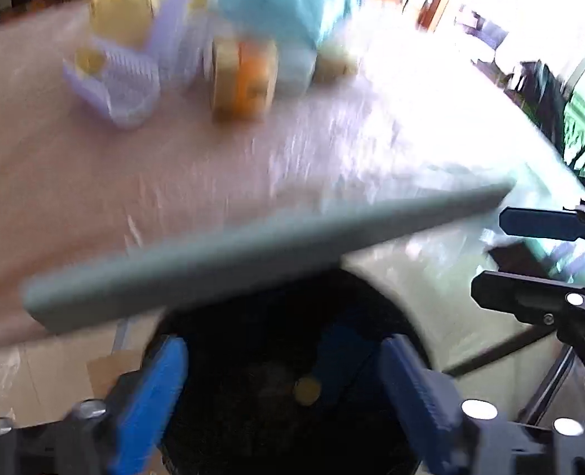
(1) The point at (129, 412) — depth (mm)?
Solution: About 69 millimetres from the camera.
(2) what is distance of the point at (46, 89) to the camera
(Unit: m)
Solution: Maybe 0.185 metres.
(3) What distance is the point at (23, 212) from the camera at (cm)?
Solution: 12.6 centimetres.
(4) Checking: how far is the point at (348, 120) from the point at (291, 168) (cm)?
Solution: roughly 6.8 centimetres
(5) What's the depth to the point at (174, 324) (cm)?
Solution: It's 23.5 centimetres away.
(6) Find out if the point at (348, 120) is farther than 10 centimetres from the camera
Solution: Yep
